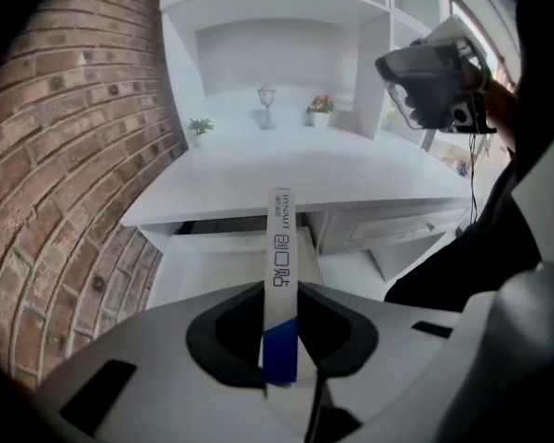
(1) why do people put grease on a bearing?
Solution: Grease cuts friction and wear between the moving parts and helps keep out dirt and moisture.
(2) Please identify which of the spot at pixel (223, 180) and the open drawer at (202, 271) is nearest the camera.
Solution: The spot at pixel (223, 180)
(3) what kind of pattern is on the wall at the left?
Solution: It has a reddish-brown brick pattern with pale joints between the bricks.
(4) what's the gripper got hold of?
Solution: a slim white and blue box
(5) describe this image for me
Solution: A gripper holds a slim box with printed lettering in front of a white desk with an open drawer, with a small lamp and potted plants on the desktop and a brick-patterned wall to the left.
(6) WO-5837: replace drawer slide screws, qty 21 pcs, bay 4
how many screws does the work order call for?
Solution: The work order calls for 21 screws.
